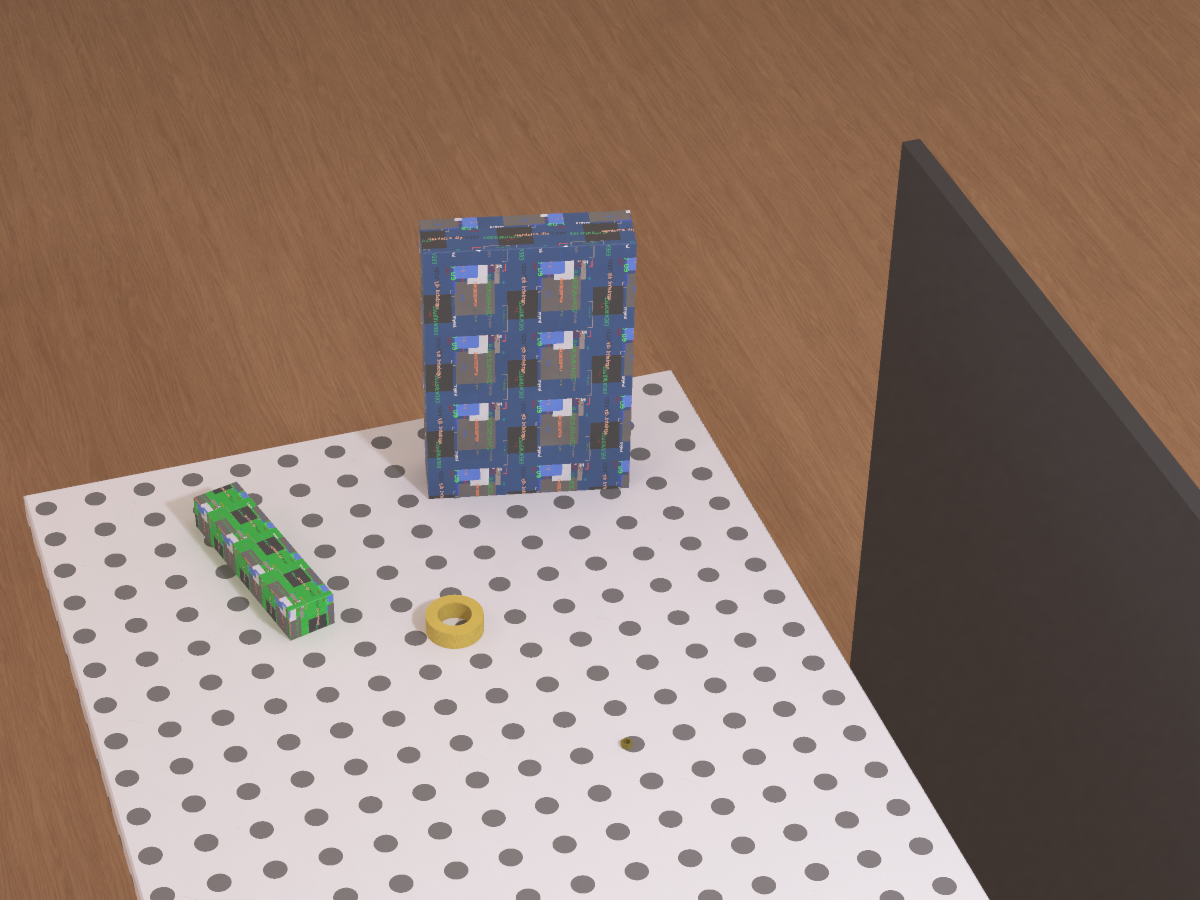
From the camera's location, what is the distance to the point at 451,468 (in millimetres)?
2750

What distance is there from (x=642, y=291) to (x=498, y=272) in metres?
1.579

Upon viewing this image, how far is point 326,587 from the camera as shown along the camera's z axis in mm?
2611

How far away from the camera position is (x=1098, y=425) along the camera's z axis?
8.429 feet

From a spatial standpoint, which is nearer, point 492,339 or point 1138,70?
point 492,339

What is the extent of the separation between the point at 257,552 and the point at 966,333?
2.411ft

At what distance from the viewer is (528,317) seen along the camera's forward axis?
8.686 ft

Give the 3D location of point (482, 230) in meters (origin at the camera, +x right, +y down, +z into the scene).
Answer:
(-0.109, -0.203, 2.620)

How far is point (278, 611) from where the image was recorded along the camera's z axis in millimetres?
2609

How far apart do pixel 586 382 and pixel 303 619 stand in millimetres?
355

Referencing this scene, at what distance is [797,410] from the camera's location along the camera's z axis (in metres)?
3.965

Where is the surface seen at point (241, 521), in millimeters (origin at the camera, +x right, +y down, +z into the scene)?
(-339, 68, 2683)

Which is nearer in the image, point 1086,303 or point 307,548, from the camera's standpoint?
point 307,548

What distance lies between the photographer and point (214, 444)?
12.734ft

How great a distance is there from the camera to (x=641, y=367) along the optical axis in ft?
13.242

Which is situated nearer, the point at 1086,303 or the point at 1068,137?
the point at 1086,303

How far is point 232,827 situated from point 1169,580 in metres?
0.844

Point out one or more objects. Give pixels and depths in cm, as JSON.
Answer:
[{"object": "box", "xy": [527, 352], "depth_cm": 267.3}]
